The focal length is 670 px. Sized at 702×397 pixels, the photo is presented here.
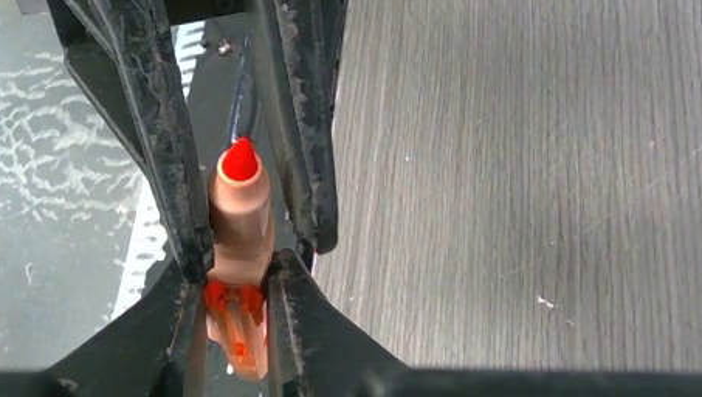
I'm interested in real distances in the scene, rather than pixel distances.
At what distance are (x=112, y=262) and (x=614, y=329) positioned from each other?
29.0 centimetres

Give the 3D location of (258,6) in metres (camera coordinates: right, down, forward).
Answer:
(-0.016, -0.032, 0.112)

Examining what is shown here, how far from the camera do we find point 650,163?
0.294 metres

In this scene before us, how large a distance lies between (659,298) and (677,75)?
0.096 metres

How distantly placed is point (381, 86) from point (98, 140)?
22.3 cm

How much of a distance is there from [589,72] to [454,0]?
0.087 metres

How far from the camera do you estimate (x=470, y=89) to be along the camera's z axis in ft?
1.134

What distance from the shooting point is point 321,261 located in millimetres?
350

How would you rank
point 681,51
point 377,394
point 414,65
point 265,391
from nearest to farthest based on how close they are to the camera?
point 377,394 < point 681,51 < point 265,391 < point 414,65

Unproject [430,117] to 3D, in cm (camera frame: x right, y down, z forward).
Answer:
(3.9, -4.2, 35.1)

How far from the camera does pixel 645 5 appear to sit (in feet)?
1.050

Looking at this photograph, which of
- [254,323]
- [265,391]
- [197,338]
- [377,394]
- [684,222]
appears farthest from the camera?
[265,391]

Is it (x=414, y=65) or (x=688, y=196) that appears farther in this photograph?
(x=414, y=65)

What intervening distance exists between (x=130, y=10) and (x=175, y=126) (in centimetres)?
2.0

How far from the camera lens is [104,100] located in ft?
0.461

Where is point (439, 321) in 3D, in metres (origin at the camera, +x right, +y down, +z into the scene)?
(0.038, 0.055, 0.310)

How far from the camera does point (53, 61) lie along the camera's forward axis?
538mm

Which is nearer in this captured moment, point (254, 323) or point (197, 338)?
point (197, 338)

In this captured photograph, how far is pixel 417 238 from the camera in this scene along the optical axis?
0.331 m

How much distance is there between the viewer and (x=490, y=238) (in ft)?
1.030

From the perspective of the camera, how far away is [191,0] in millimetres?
160

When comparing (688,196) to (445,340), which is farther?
(445,340)

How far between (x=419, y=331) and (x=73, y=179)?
28.7cm
